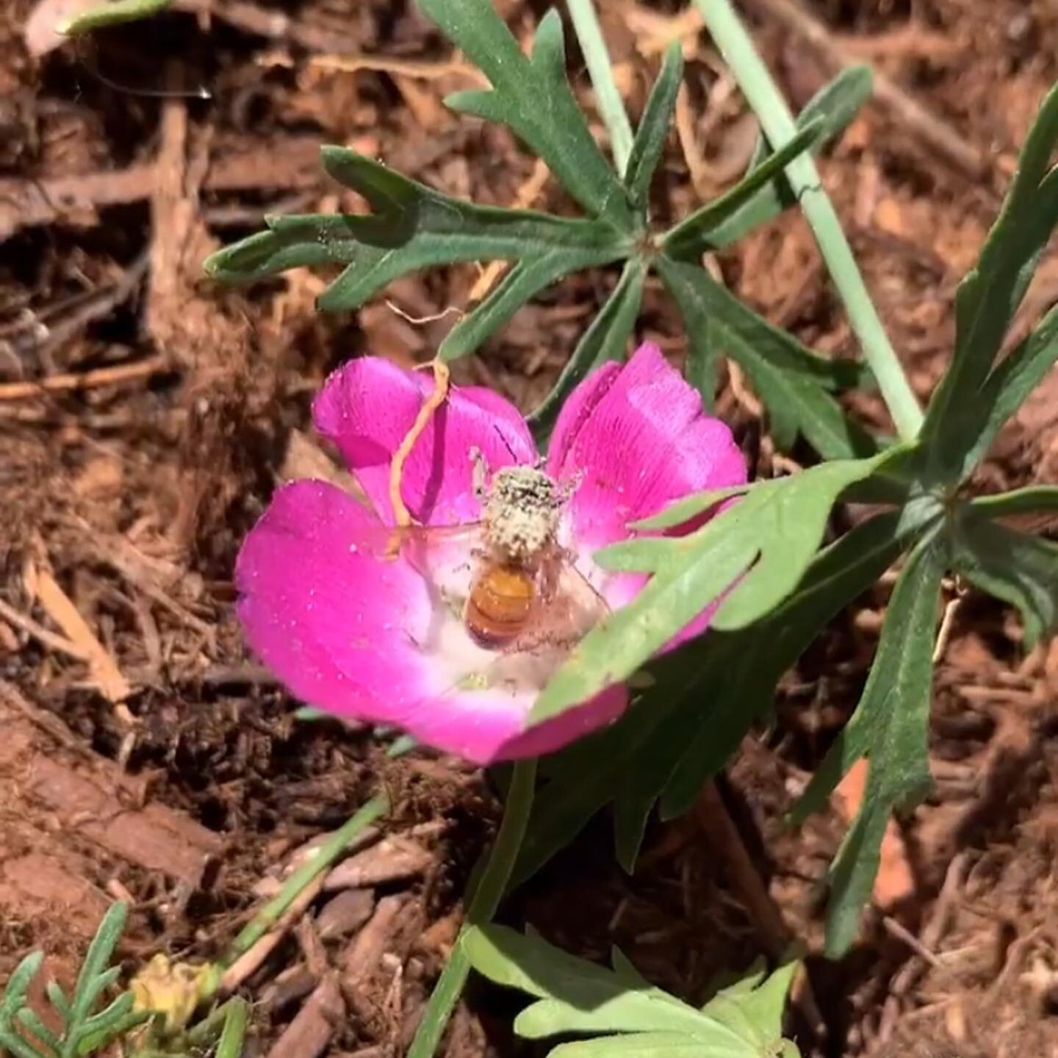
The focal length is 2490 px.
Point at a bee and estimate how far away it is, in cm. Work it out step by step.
Pixel: (509, 567)
Opposite edges: (473, 453), (569, 648)
Span in pixels = √((569 − 473)² + (648 − 453)²) = 217 px
Real span ≈ 1.8 cm
Depth = focal length × real span ÷ span in pixels = 2490 × 1.8 ÷ 217 = 20.7 cm
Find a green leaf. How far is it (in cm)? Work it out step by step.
Pixel: (884, 738)
Opposite edges: (831, 954), (932, 535)
Span in pixels = √((932 − 831)² + (954 − 535)²) = 431 px
Real span ≈ 3.6 cm
Depth = focal length × real span ÷ span in pixels = 2490 × 3.6 ÷ 431 = 20.8 cm
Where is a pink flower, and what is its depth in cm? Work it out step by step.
Pixel: (418, 594)
Opposite edges: (270, 666), (697, 399)
Span in pixels = √((697 − 270)² + (666 − 399)²) = 504 px
Real span ≈ 4.1 cm
Depth = focal length × real span ÷ span in pixels = 2490 × 4.1 ÷ 504 = 20.3 cm
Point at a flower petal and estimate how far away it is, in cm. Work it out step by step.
Pixel: (389, 634)
Opposite edges: (249, 538), (560, 745)
Span in pixels = √((560 − 249)² + (745 − 538)²) = 374 px
Real span ≈ 3.0 cm
Depth = focal length × real span ÷ span in pixels = 2490 × 3.0 ÷ 374 = 20.0 cm
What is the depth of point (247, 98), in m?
0.25
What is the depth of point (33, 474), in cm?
23.9
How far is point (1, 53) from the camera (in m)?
0.25
